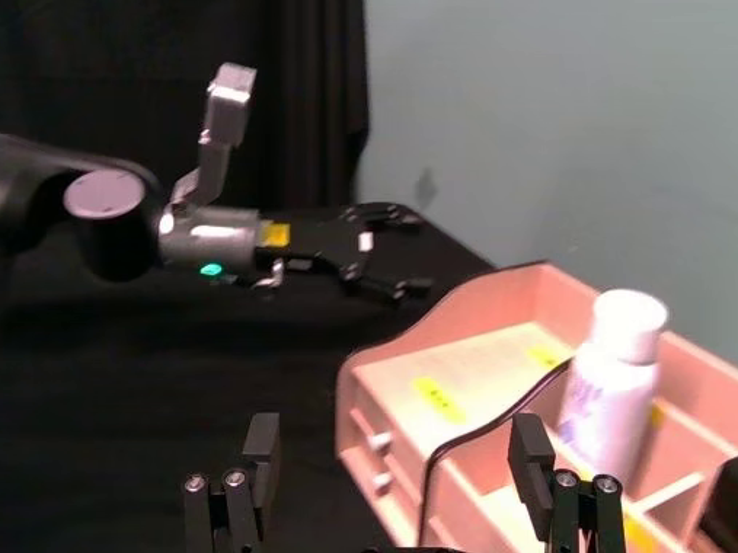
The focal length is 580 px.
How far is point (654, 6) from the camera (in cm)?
52.2
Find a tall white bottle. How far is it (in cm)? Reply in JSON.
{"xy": [613, 373], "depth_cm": 29.1}
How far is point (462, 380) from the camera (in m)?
0.408
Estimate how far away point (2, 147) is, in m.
0.470
